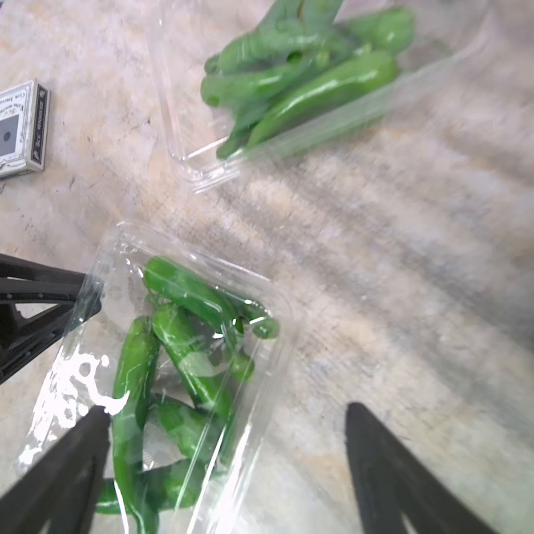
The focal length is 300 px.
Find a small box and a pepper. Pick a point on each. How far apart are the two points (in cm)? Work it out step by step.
Small box: pixel (21, 104), depth ≈ 30.3 cm
Pepper: pixel (368, 71), depth ≈ 16.2 cm
Offset across the image ≈ 29.0 cm
Depth offset = 30.3 − 16.2 = 14.1 cm
Straight-line distance = √(offset across the image² + depth offset²) = √(29.0² + 14.1²) = 32.2 cm
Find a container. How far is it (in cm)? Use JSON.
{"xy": [80, 379], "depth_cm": 25.3}
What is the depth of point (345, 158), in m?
0.21
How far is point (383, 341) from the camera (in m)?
0.18
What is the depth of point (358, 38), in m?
0.17
